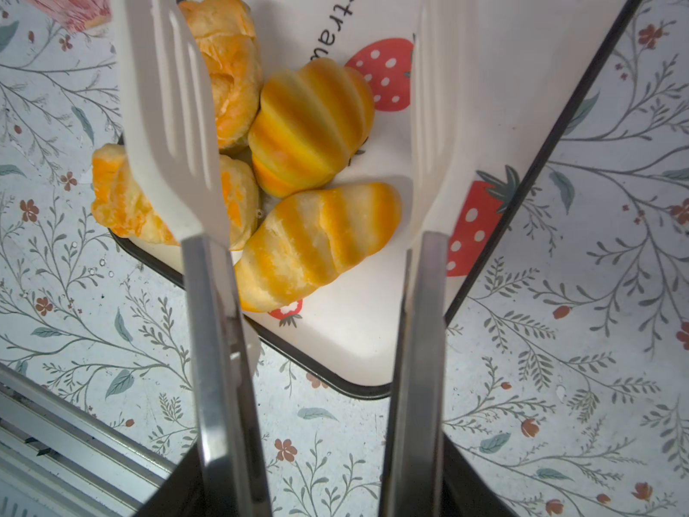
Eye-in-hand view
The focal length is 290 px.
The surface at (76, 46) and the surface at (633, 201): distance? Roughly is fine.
42 cm
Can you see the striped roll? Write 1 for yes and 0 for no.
1
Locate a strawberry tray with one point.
(361, 341)
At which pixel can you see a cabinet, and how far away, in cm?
not in view
